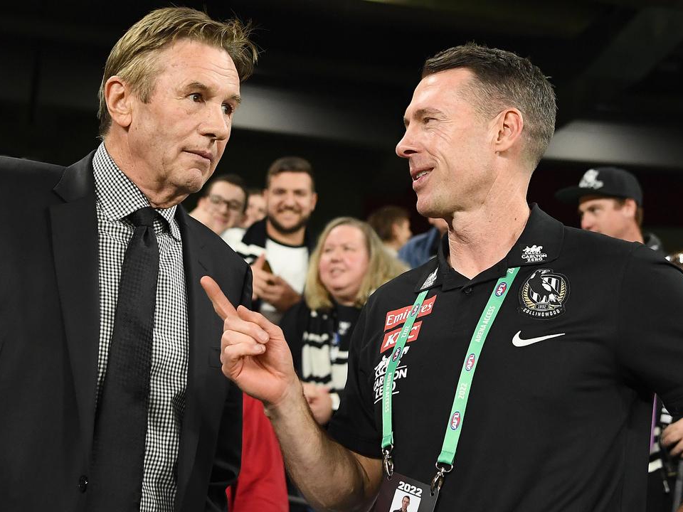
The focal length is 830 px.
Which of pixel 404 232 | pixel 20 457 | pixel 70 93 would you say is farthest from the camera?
pixel 70 93

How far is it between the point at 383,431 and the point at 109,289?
606mm

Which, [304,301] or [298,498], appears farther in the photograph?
[304,301]

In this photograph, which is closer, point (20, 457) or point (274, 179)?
point (20, 457)

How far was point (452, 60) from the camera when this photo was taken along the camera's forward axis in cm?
192

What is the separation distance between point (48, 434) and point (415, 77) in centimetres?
791

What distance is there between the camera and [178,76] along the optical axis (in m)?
1.67

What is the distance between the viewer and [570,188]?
429 centimetres

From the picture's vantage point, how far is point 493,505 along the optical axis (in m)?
1.50

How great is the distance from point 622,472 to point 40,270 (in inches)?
44.4

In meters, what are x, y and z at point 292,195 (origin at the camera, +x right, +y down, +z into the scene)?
(-0.27, -0.33, 4.56)

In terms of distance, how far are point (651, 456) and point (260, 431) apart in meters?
1.50

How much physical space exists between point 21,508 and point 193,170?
70 centimetres

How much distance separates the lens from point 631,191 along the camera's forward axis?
4157 mm

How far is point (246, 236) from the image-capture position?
4533 millimetres

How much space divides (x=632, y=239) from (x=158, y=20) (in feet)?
9.79

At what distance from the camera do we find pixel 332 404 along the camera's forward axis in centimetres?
339

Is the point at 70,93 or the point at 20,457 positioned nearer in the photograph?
the point at 20,457

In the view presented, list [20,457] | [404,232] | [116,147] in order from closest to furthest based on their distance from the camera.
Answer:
[20,457] < [116,147] < [404,232]

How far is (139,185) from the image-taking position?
169cm

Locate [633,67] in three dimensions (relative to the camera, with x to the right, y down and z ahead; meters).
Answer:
(3.06, -1.98, 8.86)

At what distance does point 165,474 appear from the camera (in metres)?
1.56

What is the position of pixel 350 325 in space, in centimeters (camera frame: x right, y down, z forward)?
(4, 31, 376)
